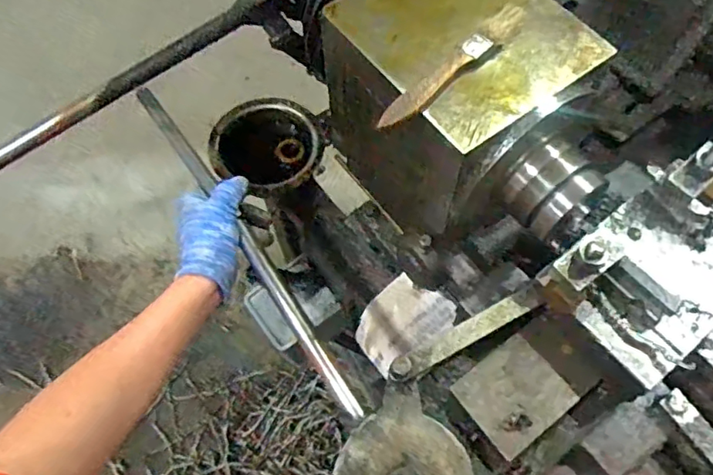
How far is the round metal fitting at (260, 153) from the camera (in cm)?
67.8
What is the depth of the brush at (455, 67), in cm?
41.0
